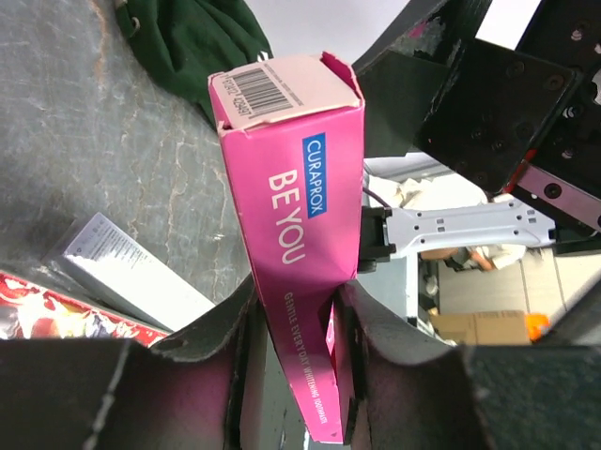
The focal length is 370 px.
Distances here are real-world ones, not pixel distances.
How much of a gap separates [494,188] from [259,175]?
0.113 metres

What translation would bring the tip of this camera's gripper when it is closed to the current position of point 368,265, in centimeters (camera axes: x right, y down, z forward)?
(8.4, 3.3, 33.3)

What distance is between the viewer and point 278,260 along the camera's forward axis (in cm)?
9.3

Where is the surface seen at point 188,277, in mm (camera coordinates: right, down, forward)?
(-125, 55, 392)

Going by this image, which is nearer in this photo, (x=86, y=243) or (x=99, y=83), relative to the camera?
(x=86, y=243)

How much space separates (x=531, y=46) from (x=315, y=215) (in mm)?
120

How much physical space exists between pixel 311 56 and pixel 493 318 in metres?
3.655

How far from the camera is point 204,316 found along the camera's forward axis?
0.302ft

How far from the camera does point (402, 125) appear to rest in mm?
148

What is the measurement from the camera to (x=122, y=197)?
13.50 inches

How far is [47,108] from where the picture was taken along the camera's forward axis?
0.983 feet

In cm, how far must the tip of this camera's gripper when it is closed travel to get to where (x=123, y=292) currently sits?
20.3

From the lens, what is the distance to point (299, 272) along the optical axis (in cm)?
9.9

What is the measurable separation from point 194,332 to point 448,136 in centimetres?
13.2

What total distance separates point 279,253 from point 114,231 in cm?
24.9

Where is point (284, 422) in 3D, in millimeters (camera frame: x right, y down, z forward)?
(-28, 256, 476)

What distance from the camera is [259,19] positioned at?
562mm

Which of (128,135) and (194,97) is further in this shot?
(194,97)

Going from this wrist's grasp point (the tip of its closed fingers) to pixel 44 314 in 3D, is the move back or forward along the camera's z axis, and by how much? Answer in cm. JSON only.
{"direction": "forward", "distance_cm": 9.0}

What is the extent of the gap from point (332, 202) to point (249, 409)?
51 mm

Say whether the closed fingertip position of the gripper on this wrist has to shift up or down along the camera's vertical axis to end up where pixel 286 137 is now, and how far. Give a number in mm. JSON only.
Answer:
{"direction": "up", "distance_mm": 36}

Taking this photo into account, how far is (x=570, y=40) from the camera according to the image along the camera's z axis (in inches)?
5.21

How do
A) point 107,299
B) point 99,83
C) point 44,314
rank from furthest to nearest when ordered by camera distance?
point 99,83
point 107,299
point 44,314

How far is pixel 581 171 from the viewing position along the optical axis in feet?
0.454

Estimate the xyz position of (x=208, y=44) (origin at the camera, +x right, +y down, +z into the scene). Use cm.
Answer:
(-10.5, -19.6, 39.4)

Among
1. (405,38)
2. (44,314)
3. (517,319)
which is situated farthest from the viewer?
(517,319)

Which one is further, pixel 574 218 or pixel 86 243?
pixel 86 243
